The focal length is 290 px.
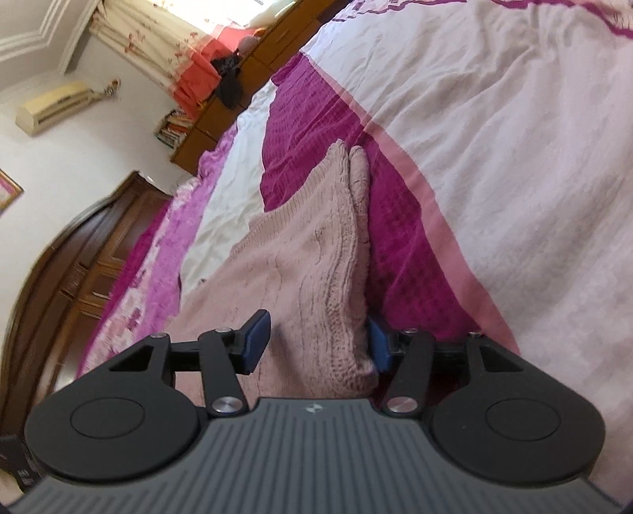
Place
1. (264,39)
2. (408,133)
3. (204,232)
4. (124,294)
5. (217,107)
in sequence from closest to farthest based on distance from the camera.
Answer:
(408,133) → (204,232) → (124,294) → (264,39) → (217,107)

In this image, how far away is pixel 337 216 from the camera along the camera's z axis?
0.628 feet

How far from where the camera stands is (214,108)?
2160 millimetres

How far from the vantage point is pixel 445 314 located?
0.105 m

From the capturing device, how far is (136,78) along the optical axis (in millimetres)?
2176

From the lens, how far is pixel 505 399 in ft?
0.163

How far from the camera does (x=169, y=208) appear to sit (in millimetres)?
1511

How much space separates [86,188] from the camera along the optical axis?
5.116 feet

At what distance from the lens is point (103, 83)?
209.6 centimetres

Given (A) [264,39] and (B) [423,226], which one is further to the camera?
(A) [264,39]

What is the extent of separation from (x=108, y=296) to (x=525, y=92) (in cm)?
157.8

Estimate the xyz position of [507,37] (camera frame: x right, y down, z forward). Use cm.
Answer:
(15.4, -16.8, 15.3)

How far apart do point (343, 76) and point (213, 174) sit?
79.6 cm

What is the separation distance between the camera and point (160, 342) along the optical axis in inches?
3.13

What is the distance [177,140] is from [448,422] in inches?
115.76

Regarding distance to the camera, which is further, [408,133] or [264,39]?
[264,39]

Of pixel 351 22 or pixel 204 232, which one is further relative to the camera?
pixel 351 22

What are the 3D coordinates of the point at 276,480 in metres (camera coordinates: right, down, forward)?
(-0.006, 0.038, 0.037)

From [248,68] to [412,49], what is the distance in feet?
7.148

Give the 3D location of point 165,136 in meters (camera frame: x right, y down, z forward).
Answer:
(-1.451, -1.066, 2.454)

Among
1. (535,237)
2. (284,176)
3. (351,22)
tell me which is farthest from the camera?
(351,22)

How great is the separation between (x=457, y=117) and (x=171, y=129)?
2893 mm

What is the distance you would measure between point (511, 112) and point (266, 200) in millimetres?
336
